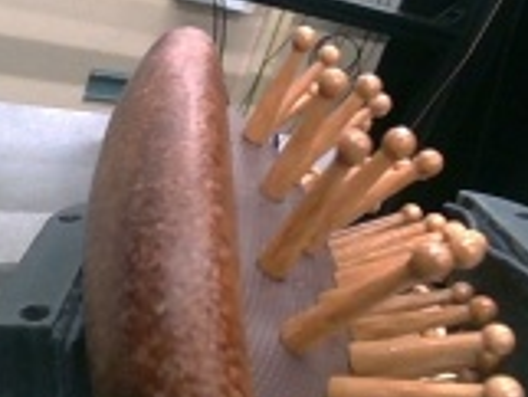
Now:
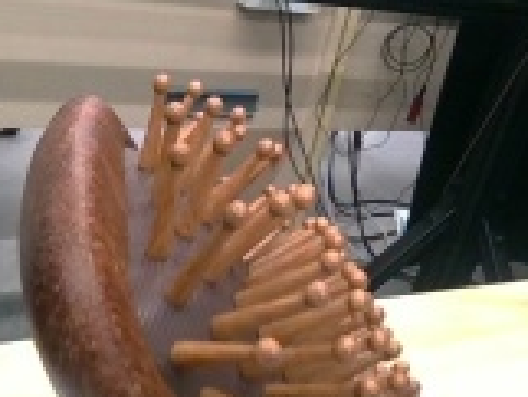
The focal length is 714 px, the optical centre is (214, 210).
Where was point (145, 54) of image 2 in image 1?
[72, 32]
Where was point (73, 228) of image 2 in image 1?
moved
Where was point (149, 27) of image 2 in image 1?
[79, 5]
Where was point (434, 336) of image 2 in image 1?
hidden
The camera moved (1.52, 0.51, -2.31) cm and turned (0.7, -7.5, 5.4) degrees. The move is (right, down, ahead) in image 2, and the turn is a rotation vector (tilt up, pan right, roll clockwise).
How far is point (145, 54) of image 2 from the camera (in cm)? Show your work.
Same point in image 1: (72, 32)
Lens distortion: small
With the camera's turn undone = (72, 32) rotated by (-0.7, 7.5, -5.4) degrees = (152, 54)
Disparity in x = 152 - 145 = 7 px, too small to triangulate
Depth by eye ≈ 137.0 cm
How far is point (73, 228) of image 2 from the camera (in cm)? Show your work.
Same point in image 1: it moved, so can't triangulate
Depth by eye ≈ 6.8 cm
